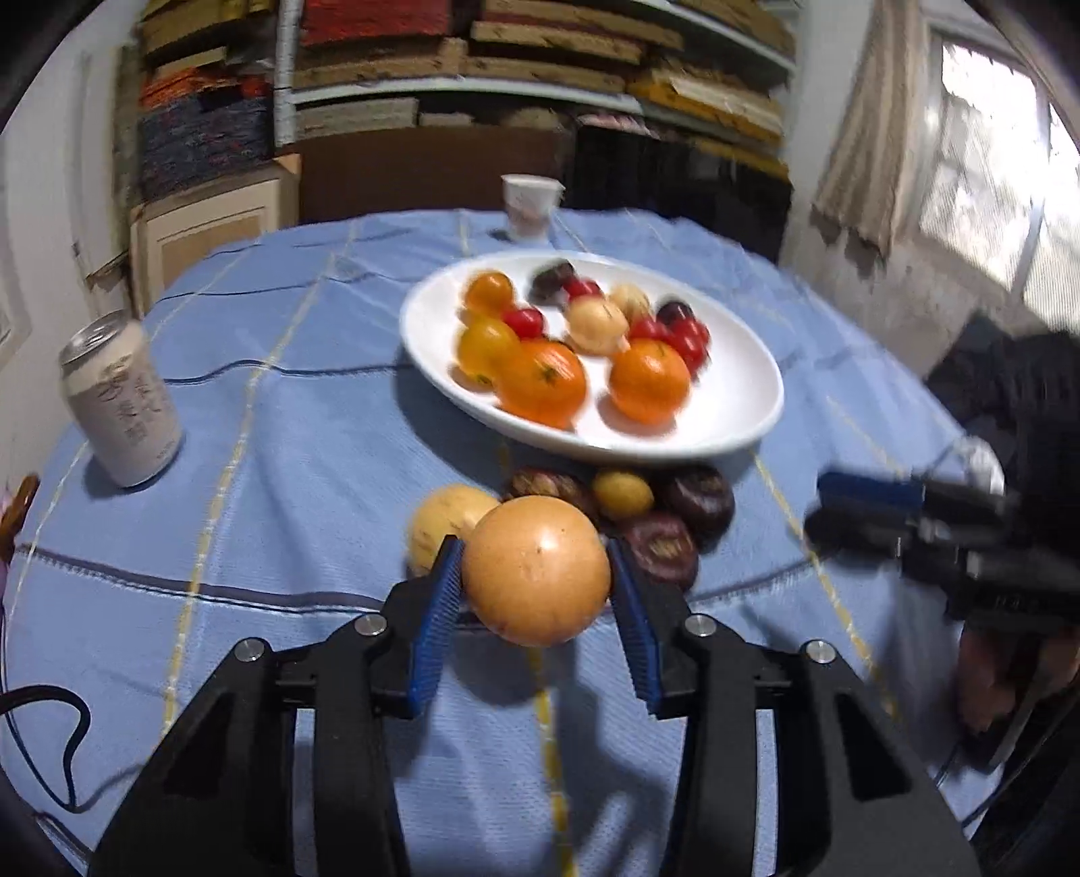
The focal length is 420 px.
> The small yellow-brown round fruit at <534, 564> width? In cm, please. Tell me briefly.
Around 3.9 centimeters across.
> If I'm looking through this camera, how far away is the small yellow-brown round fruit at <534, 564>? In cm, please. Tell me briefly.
About 10.2 centimeters from the camera.
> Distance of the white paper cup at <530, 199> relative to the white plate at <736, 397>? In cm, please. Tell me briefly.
Approximately 35.2 centimeters.
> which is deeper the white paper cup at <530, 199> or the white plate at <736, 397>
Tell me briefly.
I think the white paper cup.
